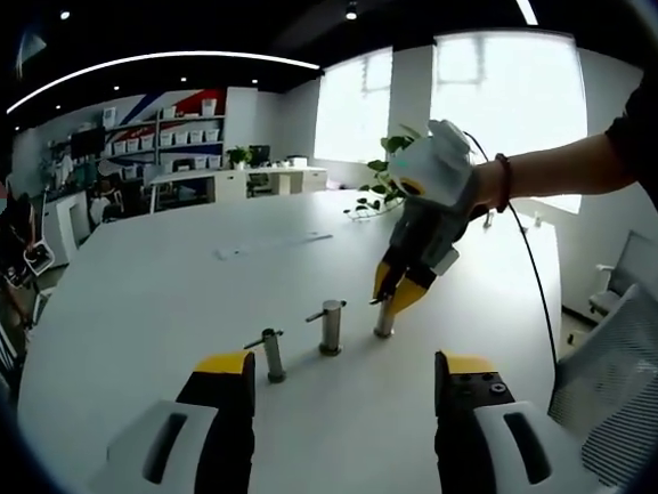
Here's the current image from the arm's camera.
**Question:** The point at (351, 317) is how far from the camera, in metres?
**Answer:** About 0.322 m.

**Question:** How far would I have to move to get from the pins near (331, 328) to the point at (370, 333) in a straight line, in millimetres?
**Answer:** Best guess: 76 mm.

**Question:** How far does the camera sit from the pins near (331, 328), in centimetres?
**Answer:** Estimated at 24.1 cm.

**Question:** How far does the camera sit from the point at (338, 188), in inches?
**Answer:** The camera is 153.8 in from the point at (338, 188).

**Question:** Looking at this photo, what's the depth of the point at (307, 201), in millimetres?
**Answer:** I'd estimate 1065 mm.

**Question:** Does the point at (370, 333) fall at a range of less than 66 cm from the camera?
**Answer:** yes

